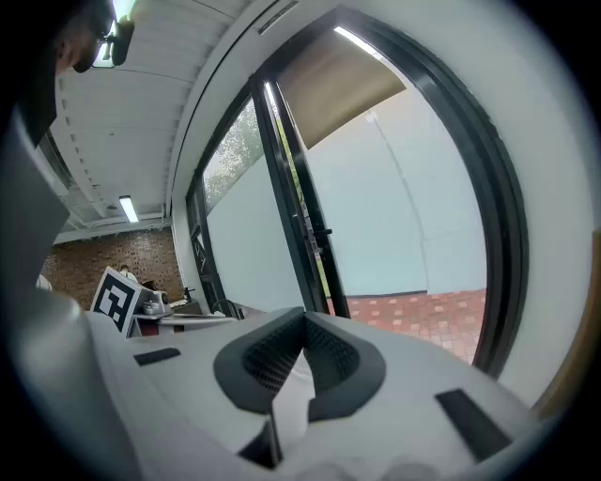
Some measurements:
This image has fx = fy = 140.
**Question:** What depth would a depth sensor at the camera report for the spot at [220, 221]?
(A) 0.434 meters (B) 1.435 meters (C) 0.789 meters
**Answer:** B

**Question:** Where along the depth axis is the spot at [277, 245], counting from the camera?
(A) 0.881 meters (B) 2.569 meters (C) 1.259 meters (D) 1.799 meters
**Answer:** A

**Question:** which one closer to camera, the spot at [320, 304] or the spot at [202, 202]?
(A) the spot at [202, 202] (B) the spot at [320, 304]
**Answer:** B

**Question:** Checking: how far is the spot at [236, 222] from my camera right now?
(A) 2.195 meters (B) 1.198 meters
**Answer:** B

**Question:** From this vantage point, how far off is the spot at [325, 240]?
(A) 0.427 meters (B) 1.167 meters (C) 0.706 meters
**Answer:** C

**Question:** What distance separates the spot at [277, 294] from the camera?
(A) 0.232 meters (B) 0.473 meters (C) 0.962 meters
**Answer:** C

